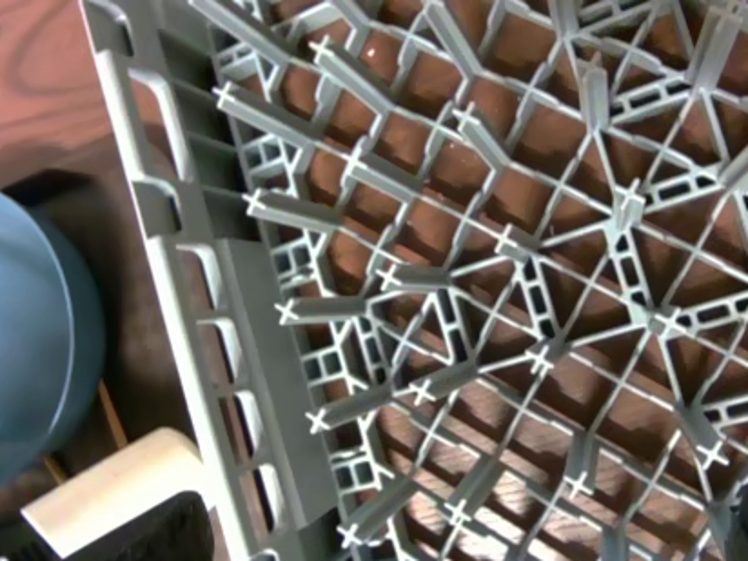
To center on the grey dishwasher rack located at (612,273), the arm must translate right.
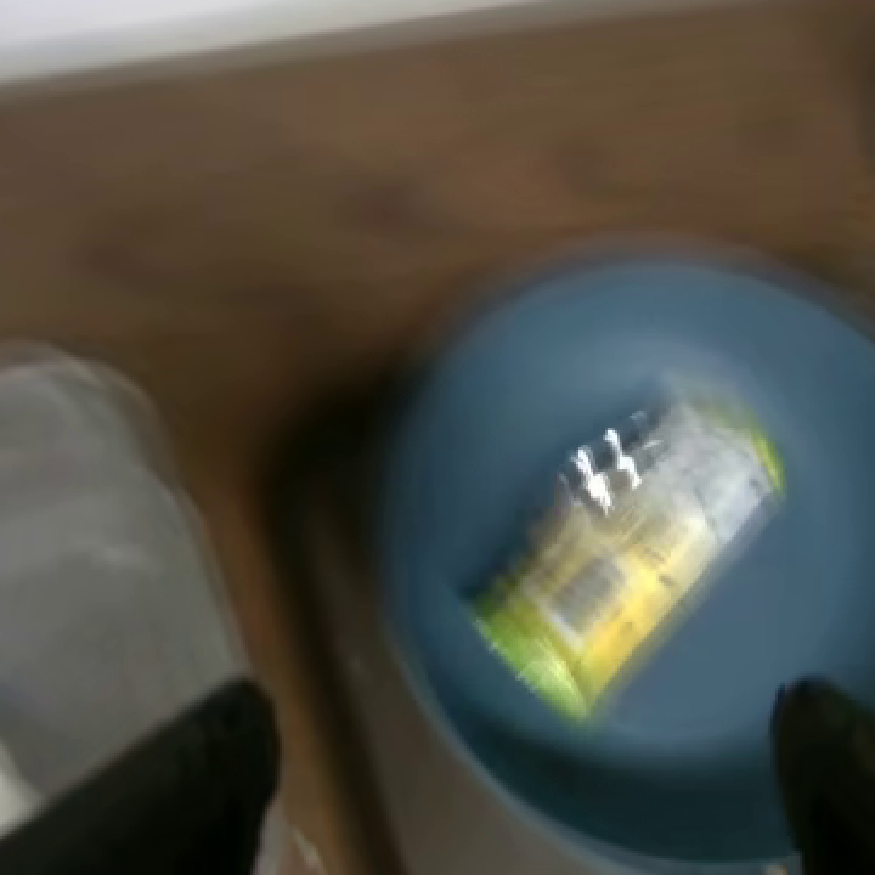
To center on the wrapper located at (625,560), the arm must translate right.
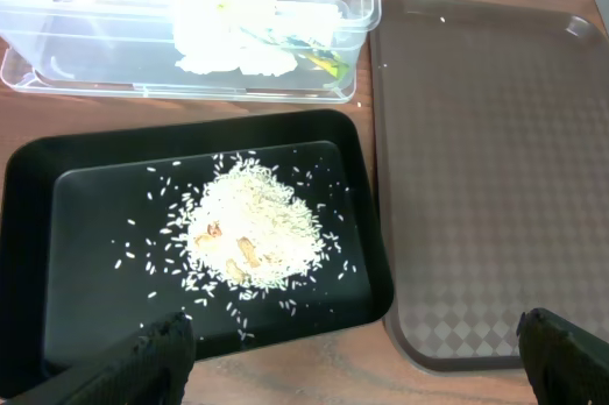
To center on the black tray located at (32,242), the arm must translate left.
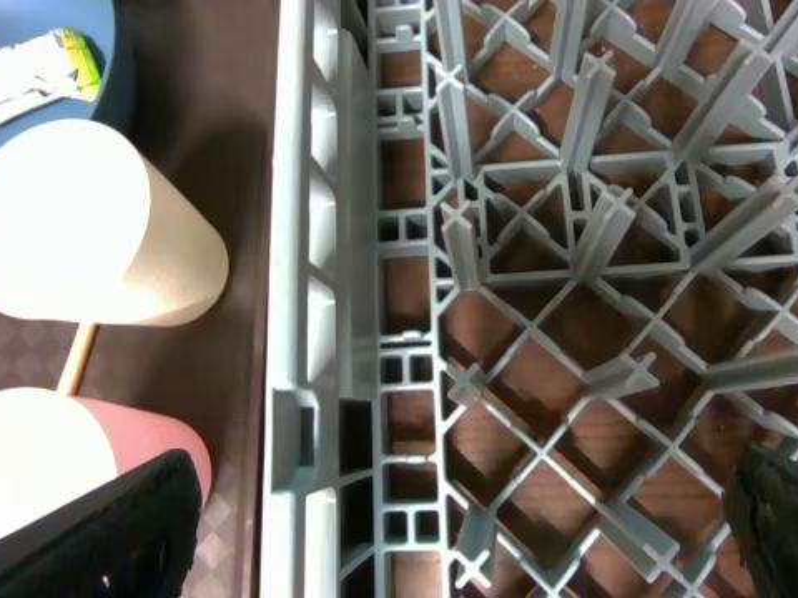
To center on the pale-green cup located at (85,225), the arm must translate left.
